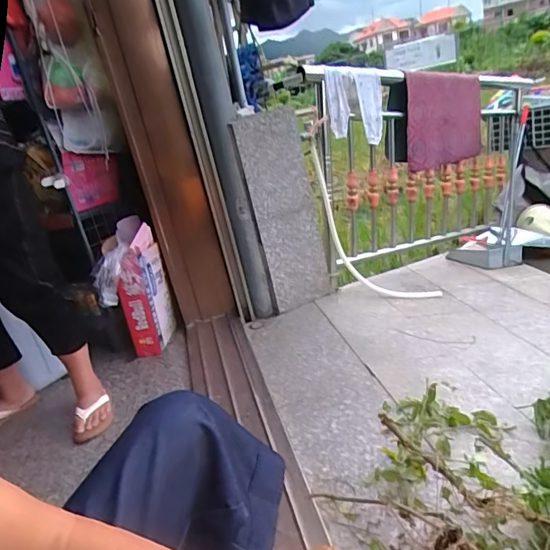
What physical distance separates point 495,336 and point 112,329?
48.82 inches

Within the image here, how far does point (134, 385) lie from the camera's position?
4.775ft

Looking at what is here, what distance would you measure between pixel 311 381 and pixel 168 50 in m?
1.08

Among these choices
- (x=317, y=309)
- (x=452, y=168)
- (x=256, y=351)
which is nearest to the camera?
(x=256, y=351)

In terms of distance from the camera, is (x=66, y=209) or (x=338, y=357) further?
(x=66, y=209)

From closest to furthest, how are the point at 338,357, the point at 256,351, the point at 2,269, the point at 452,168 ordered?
1. the point at 2,269
2. the point at 338,357
3. the point at 256,351
4. the point at 452,168

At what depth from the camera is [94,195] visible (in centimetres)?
161.4

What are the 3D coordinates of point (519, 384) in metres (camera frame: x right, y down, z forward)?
(0.602, 0.270, 1.161)

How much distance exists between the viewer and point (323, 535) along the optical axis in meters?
0.82

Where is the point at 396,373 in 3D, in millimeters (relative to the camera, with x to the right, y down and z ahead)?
(317, 256, 1226)

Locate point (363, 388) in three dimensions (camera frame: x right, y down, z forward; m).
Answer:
(0.223, 0.288, 1.194)

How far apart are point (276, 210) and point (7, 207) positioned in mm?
802

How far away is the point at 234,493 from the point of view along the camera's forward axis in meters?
0.51

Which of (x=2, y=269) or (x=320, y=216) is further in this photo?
(x=320, y=216)

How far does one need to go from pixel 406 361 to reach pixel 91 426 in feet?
2.84

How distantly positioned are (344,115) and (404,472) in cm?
122.9

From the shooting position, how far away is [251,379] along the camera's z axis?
1311 mm

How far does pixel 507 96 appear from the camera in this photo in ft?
6.44

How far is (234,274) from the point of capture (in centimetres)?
166.1

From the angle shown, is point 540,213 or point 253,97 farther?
point 540,213

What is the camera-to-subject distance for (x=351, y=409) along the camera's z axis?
44.60 inches

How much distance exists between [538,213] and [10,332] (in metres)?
2.06

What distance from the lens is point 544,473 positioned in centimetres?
82.0
